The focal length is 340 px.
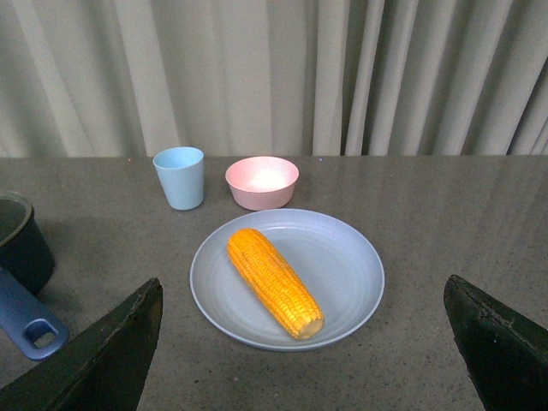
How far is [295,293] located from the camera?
0.35 meters

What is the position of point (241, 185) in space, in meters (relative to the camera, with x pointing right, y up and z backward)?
(-0.055, 0.041, -0.587)

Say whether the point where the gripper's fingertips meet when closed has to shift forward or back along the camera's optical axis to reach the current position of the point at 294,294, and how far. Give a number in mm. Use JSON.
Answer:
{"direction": "forward", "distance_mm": 248}

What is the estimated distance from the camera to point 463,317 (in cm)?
9.0

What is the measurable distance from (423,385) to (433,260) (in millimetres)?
183

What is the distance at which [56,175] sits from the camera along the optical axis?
66.2 cm

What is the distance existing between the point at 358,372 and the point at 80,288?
33.3cm

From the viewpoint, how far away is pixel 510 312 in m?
0.08

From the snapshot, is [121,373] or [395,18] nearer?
[121,373]

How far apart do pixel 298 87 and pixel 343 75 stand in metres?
0.09

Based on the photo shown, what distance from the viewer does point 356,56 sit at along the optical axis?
2.011 ft

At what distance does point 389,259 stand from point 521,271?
16.7 cm

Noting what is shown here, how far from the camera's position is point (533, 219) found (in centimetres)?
52.4

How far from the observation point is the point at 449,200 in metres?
0.57

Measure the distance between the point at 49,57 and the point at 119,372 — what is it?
71.9 cm

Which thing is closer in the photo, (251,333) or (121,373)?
(121,373)

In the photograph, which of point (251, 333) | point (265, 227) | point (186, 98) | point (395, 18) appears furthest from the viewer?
point (186, 98)

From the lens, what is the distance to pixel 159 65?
1.983 ft

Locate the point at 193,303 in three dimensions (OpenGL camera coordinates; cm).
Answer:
(-9.2, -10.8, -38.9)

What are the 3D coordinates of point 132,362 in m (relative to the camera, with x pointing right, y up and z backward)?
(-0.034, -0.037, -0.081)

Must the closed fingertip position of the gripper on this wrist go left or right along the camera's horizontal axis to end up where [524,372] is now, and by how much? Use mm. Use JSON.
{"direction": "right", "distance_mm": 45}

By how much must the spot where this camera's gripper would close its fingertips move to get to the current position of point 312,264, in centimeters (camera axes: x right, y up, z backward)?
(4.1, -4.7, -33.4)

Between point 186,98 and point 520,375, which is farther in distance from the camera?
point 186,98

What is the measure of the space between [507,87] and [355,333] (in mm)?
577

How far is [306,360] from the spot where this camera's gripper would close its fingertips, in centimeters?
26.2

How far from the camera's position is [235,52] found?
0.60m

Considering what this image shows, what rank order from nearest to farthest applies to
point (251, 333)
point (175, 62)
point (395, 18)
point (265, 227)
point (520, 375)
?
point (520, 375), point (251, 333), point (265, 227), point (395, 18), point (175, 62)
